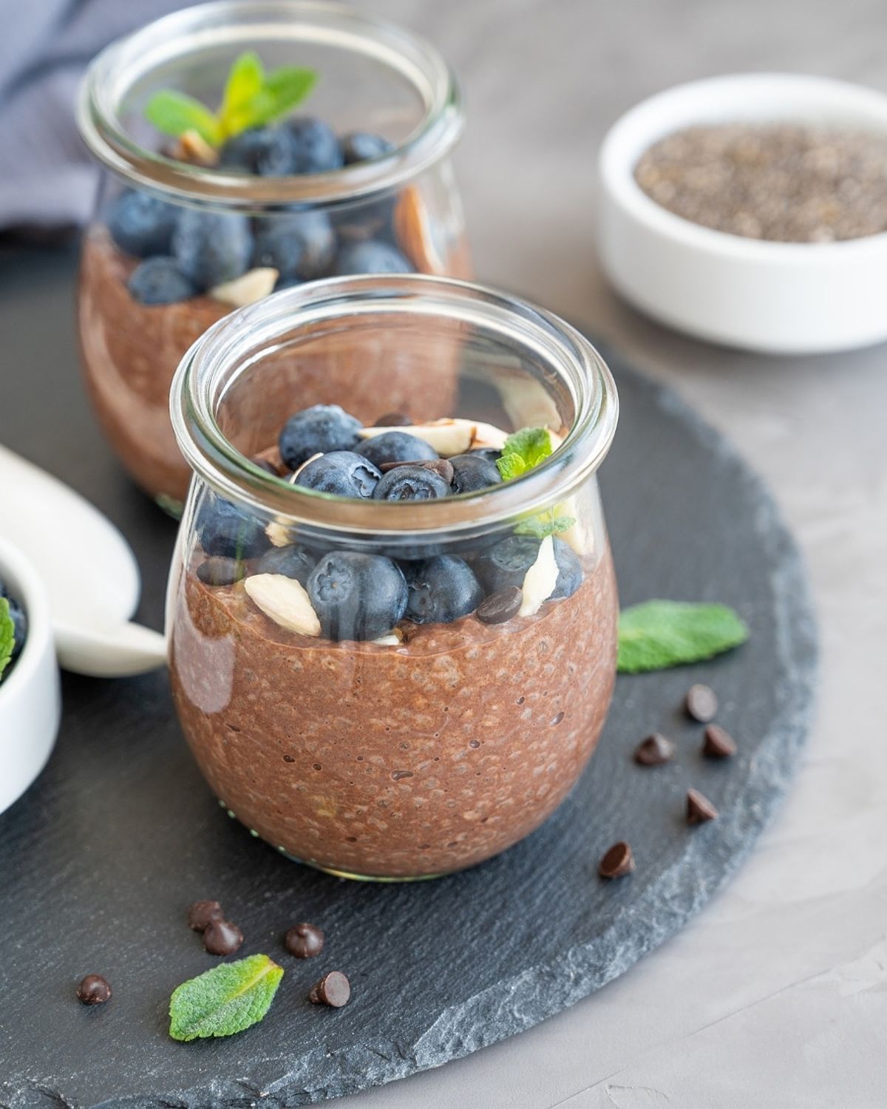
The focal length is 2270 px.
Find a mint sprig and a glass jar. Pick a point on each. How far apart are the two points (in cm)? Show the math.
Mint sprig: pixel (235, 104), depth ≈ 44.7 cm
Glass jar: pixel (392, 587), depth ≈ 33.5 cm
Difference across the image ≈ 9.9 cm
Depth difference = 44.7 - 33.5 = 11.2 cm
Distance = √(difference across the image² + depth difference²) = √(9.9² + 11.2²) = 14.9 cm
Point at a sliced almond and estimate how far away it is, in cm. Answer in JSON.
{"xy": [434, 435], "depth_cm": 37.0}
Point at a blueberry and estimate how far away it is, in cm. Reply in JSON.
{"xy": [521, 560], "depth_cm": 34.3}
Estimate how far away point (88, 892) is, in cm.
37.8
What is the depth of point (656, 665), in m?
0.425
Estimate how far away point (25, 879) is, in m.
0.380
